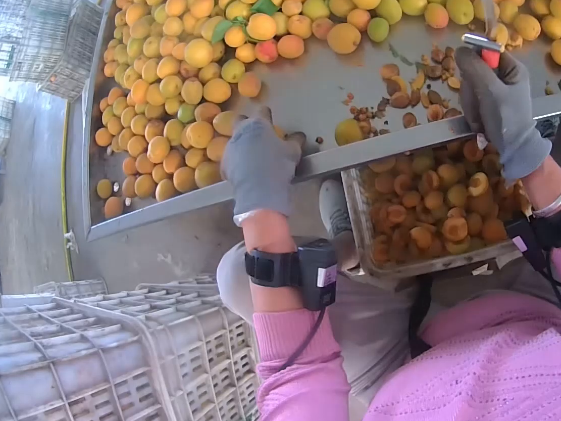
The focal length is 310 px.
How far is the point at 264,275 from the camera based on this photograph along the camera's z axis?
0.310 metres

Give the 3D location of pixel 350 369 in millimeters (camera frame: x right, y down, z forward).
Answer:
(89, 223, 384)

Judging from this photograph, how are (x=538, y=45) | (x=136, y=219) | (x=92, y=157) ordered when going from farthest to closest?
1. (x=92, y=157)
2. (x=136, y=219)
3. (x=538, y=45)

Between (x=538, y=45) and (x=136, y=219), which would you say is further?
(x=136, y=219)

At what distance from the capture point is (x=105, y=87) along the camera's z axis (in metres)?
0.616

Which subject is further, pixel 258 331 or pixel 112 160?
pixel 112 160

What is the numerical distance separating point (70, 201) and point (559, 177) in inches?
73.62

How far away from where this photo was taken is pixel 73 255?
4.450ft

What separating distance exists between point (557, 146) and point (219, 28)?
64.5 cm

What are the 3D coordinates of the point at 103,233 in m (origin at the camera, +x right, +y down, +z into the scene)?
(-0.353, 0.049, 0.542)

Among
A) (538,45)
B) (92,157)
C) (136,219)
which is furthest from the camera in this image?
(92,157)

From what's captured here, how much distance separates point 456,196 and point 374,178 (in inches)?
6.52

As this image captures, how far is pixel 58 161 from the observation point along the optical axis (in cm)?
146.3

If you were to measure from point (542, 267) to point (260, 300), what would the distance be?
1.072ft

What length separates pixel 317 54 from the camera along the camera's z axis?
449 millimetres

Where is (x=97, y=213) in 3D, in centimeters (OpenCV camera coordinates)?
(-40.0, 1.3, 58.9)

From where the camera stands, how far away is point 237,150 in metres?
0.340

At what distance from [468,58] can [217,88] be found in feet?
1.231

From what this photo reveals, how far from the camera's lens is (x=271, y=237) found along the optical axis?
31.0 centimetres

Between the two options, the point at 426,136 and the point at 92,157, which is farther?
the point at 92,157

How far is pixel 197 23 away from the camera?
45.7 centimetres

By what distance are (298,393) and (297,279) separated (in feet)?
0.380

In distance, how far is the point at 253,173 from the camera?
1.046ft
